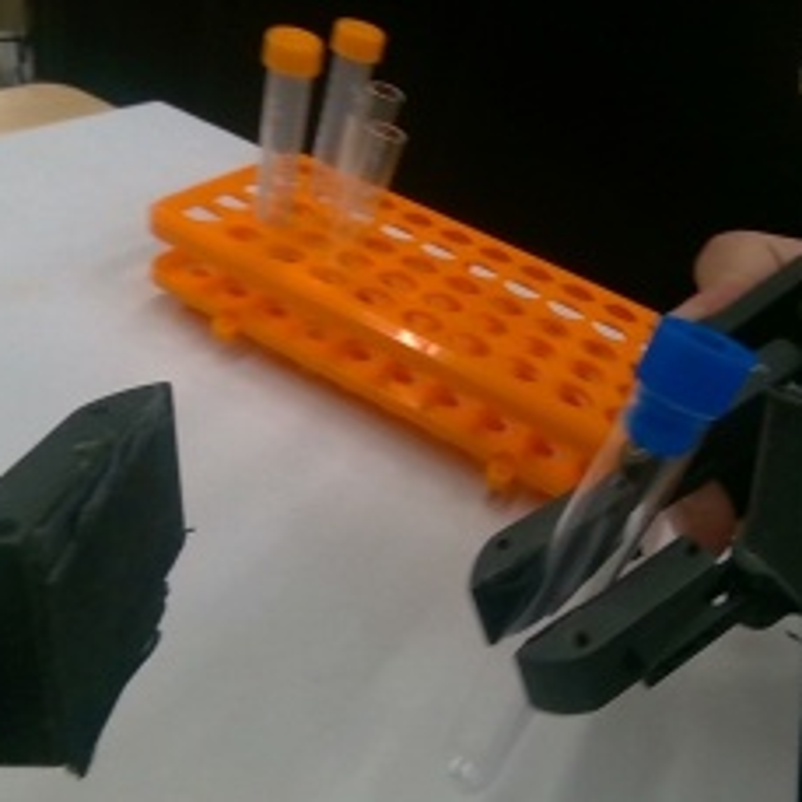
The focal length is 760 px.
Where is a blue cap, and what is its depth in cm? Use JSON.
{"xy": [695, 365], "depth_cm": 11.7}
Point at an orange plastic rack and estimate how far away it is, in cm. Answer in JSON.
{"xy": [453, 327], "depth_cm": 31.5}
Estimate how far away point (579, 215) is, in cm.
102.4
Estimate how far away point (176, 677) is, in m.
0.22
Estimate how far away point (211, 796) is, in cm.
19.7
